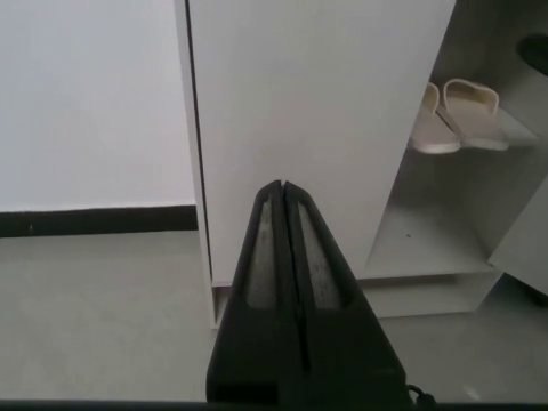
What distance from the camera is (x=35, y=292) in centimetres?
69.4

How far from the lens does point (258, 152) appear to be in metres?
0.409

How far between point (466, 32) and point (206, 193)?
53.9 centimetres

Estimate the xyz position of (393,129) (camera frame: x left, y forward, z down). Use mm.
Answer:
(-132, 423, -85)

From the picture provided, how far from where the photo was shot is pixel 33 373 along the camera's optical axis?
1.925 feet

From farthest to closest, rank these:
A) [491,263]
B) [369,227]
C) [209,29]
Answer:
[491,263]
[369,227]
[209,29]

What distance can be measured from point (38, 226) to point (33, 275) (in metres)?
0.112

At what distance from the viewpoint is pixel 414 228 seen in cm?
70.7

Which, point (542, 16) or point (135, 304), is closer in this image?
point (542, 16)

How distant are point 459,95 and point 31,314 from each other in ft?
2.734

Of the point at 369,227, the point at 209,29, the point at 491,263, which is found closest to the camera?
the point at 209,29

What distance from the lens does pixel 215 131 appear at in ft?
1.252

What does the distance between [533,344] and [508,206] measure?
28.5cm

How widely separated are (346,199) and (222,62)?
23.6cm

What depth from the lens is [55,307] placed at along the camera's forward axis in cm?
67.5

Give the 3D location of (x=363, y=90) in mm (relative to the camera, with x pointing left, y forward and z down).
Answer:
(-90, 385, -117)

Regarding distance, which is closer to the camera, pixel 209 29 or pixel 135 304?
pixel 209 29

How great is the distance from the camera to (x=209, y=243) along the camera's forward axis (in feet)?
1.605

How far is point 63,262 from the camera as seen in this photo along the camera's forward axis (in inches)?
29.35

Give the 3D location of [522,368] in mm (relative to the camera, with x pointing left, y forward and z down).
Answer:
(-435, 671, 286)

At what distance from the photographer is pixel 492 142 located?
1.684ft

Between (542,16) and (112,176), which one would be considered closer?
(542,16)

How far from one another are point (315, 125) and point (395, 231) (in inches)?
14.64
